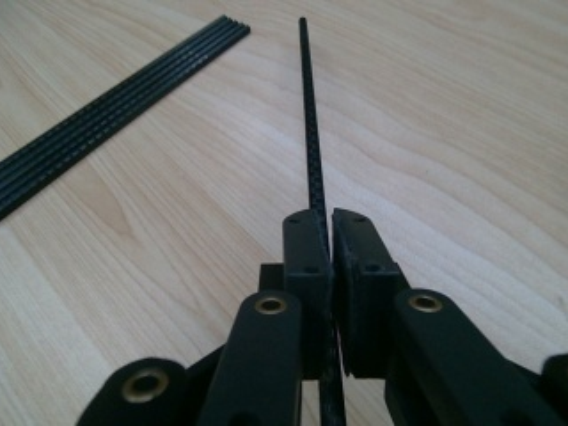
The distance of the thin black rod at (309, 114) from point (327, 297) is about 12 centimeters.
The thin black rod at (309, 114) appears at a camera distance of 17 centimeters.
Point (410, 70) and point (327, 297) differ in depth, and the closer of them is point (327, 297).
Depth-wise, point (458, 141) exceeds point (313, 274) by 11 centimeters.
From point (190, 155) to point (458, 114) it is 14 centimeters.
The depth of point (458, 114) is 20 centimeters.
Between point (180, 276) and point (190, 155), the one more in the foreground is point (180, 276).
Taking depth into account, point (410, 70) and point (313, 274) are 18 centimeters apart.
